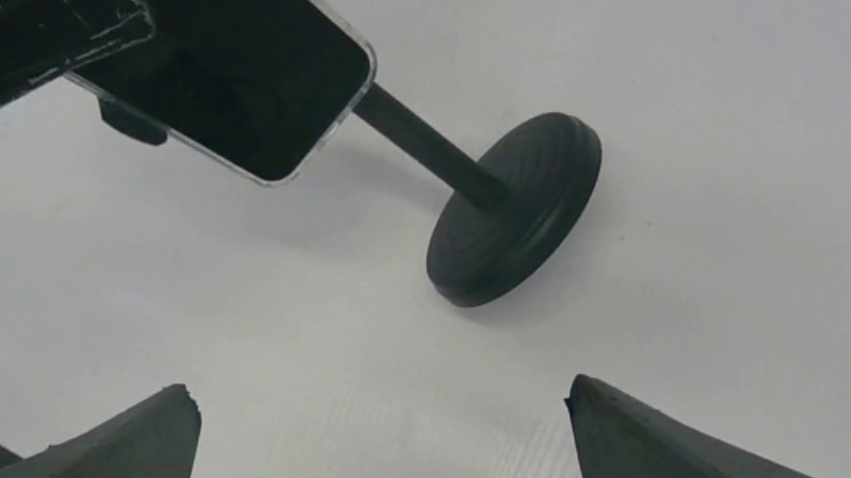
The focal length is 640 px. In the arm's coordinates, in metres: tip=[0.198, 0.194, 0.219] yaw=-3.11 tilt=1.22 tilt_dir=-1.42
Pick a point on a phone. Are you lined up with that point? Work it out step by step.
Phone: at (251, 72)
Spot straight below the gripper: (502, 466)
Offset right in the image ≈ -0.068 m
Offset up in the image ≈ 0.138 m
Image right, in the arm's axes = (cos(yaw), sin(yaw)) = (cos(-3.11), sin(-3.11)) = (-1.000, -0.032)
Image up, in the arm's axes = (-sin(yaw), cos(yaw)) = (0.032, -1.000)
Move = offset right · image right + offset up · image up = -0.068 · (-1.000, -0.032) + 0.138 · (0.032, -1.000) = (0.072, -0.136) m
Goal = tip + move = (0.198, 0.194) + (0.072, -0.136) = (0.270, 0.058) m
Length of the move = √(0.072² + (-0.136)²) = 0.154 m
Lined up (within 0.02 m)? 0.154 ≥ 0.02, so no
